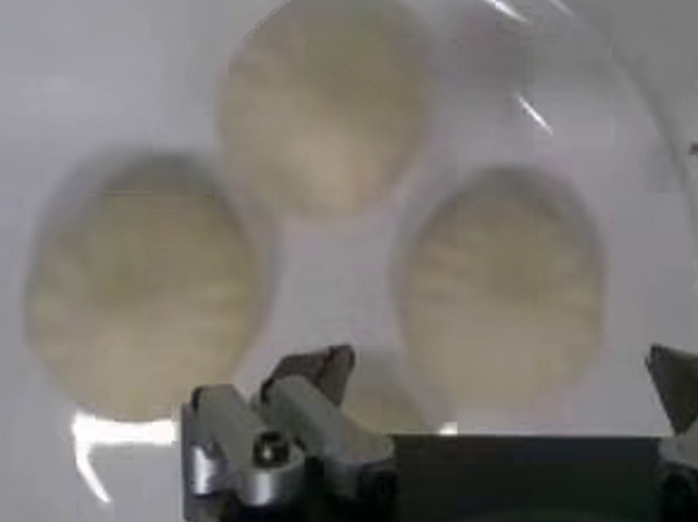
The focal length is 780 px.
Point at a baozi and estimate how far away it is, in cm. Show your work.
Location: (501, 282)
Endpoints: (501, 170), (501, 408)
Size in pixels = 408 - 170 = 238 px
Real size ≈ 9.7 cm
Depth = focal length * real size / size in pixels = 780 * 9.7 / 238 = 31.8 cm
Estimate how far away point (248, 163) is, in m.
0.30
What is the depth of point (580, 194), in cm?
32.6
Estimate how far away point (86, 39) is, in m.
0.28
